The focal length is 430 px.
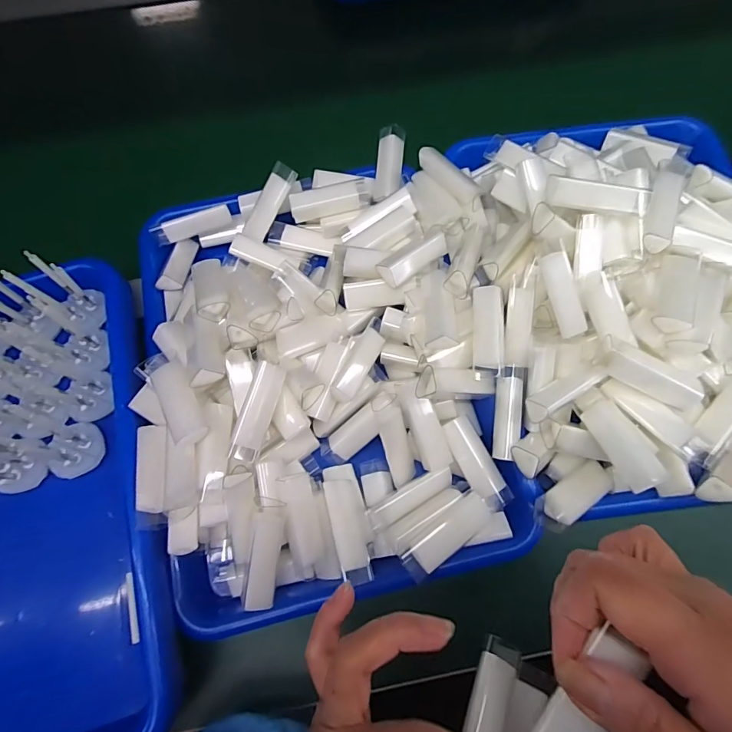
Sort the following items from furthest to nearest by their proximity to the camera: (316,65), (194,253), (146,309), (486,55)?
(316,65) → (486,55) → (194,253) → (146,309)

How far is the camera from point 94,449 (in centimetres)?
29.9

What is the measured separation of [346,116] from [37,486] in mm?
722

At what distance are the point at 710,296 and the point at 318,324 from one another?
25.9 centimetres

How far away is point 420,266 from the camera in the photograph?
316 mm

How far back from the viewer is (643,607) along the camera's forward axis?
0.463ft

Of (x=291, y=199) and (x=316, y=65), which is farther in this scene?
(x=316, y=65)

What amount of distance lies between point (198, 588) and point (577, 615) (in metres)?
0.224

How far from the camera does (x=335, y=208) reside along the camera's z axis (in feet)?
1.167

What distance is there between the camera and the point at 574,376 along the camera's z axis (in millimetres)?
285

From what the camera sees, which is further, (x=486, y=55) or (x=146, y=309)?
(x=486, y=55)

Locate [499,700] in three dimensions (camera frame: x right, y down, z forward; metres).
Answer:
(0.057, 0.143, 0.185)

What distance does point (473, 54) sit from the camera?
2.137ft

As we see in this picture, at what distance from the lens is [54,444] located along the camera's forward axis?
0.969 ft

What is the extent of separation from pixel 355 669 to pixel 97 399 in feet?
0.837

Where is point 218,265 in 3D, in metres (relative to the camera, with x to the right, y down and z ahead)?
(-0.117, -0.080, 0.342)

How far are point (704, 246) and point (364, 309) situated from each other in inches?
9.51

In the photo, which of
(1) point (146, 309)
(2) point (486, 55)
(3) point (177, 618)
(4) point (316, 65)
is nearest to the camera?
(3) point (177, 618)

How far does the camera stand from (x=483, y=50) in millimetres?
643

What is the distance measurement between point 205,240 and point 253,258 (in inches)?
2.77

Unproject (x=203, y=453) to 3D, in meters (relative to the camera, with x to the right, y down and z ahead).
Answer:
(-0.103, 0.056, 0.275)

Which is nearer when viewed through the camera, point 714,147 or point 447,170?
point 447,170

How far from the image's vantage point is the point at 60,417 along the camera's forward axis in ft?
1.012
